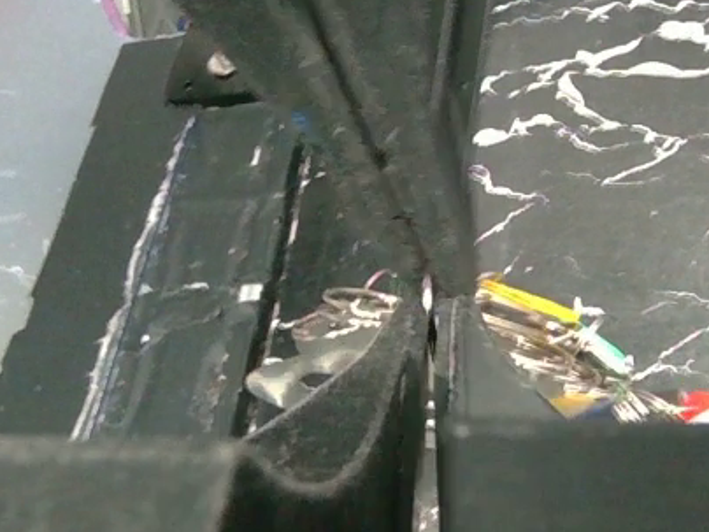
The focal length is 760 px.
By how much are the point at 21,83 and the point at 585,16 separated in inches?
13.07

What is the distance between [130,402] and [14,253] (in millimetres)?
116

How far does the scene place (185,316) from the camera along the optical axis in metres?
0.36

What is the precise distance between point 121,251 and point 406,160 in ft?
0.92

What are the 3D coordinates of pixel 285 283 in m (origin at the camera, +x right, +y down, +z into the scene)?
(-0.029, 0.007, 0.348)

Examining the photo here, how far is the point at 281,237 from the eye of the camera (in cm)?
36.5

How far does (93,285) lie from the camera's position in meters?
0.38

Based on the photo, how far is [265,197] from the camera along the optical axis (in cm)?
37.9

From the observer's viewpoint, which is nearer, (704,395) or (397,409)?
(397,409)

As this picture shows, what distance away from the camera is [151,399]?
34.1cm

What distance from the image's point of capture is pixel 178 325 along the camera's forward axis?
356mm

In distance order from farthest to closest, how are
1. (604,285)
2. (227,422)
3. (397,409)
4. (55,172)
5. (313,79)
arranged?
1. (55,172)
2. (227,422)
3. (604,285)
4. (313,79)
5. (397,409)

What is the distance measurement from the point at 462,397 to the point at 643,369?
208mm

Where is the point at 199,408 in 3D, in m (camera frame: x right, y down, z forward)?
(-0.062, 0.058, 0.332)

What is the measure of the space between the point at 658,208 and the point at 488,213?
73mm

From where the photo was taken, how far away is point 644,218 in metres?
0.30

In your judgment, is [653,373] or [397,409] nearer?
[397,409]

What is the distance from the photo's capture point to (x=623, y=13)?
366mm

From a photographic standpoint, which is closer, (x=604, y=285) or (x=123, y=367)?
(x=604, y=285)

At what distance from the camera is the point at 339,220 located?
35.6 centimetres

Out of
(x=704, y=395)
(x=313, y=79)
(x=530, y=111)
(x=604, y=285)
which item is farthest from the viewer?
(x=530, y=111)

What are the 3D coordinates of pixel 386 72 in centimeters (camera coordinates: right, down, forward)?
(0.5, -3.0, 12.0)

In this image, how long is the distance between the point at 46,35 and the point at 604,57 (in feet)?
1.14
